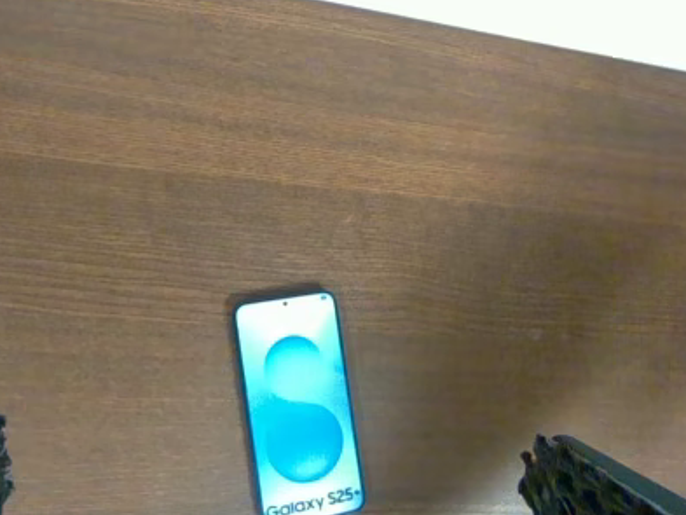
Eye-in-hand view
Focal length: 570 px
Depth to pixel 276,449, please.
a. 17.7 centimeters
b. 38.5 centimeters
b. 38.5 centimeters
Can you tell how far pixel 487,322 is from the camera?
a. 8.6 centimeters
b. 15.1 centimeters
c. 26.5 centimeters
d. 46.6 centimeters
d. 46.6 centimeters
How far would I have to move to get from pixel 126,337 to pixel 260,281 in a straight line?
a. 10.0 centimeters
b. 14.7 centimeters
a. 10.0 centimeters
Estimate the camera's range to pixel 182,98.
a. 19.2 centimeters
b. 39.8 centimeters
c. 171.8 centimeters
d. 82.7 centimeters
b. 39.8 centimeters
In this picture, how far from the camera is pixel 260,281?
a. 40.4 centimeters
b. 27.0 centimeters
a. 40.4 centimeters
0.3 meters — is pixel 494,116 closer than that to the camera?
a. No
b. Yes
a. No
